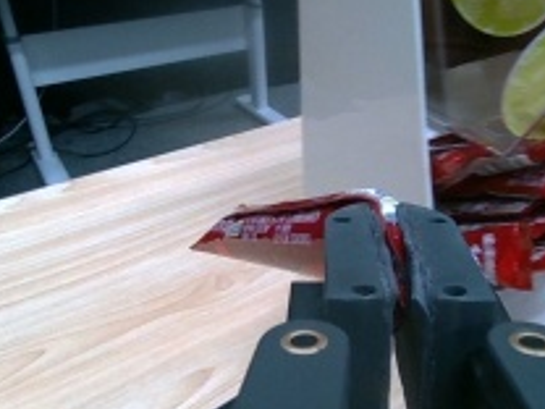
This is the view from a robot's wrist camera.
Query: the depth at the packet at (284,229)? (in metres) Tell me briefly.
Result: Seen from the camera, the packet at (284,229) lies at a depth of 0.162 m.
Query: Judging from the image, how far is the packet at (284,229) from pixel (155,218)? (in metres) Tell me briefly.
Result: As the crow flies, the packet at (284,229) to pixel (155,218) is 0.267 m.
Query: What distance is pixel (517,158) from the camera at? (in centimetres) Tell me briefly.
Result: The distance from the camera to pixel (517,158) is 21.7 cm.
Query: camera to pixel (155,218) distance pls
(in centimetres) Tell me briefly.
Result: Looking through the camera, pixel (155,218) is about 41.4 cm away.
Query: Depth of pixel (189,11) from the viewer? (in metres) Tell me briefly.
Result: Pixel (189,11) is at a depth of 2.094 m.
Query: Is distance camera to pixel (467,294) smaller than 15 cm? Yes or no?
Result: Yes.
